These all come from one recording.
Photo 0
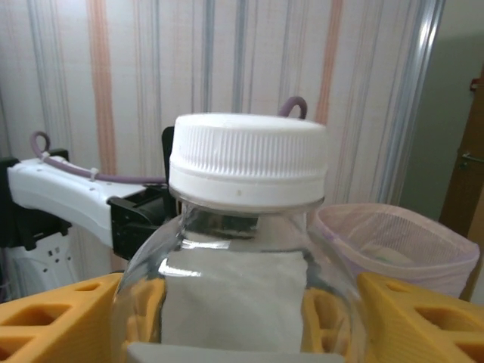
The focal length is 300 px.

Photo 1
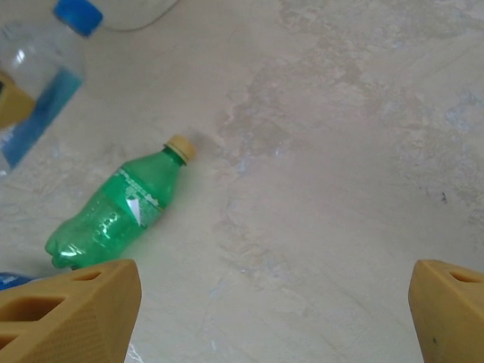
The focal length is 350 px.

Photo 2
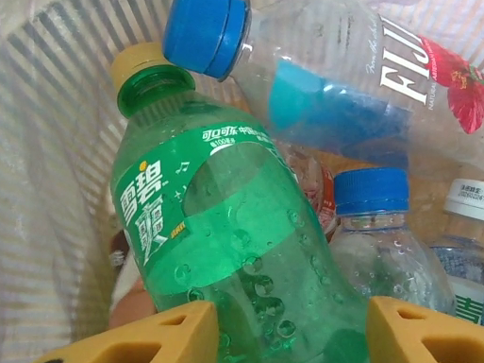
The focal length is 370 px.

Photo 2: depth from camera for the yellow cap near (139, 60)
0.138 metres from the camera.
